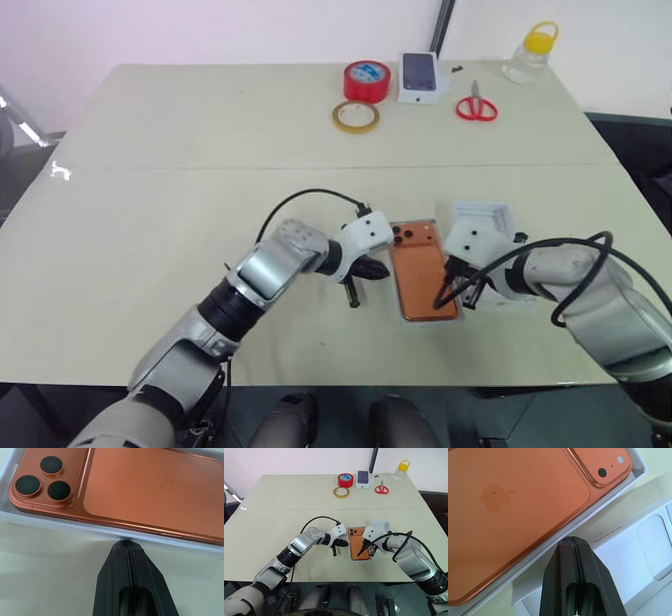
Input: i need the depth for the white box at column 52, row 526
Output: About 9.2 cm
Input: The white box at column 52, row 526 and the point at column 96, row 542: distance?
Output: About 3.2 cm
Input: what depth is the point at column 96, row 542 at
Output: About 10.1 cm
Input: In this picture, how far from the camera is the point at column 18, row 488?
Output: About 8.2 cm
Input: Please tell me the depth of the point at column 60, row 484 as seen from the camera.
Output: About 8.7 cm
Input: Please report the distance between the lens and the point at column 53, row 499.
Output: About 8.4 cm
Input: Where along the depth axis is the point at column 143, row 536, counting from the camera?
Output: About 9.1 cm
Input: I'm wondering how far the point at column 53, row 499 is from the point at column 60, row 536.
Output: About 2.8 cm
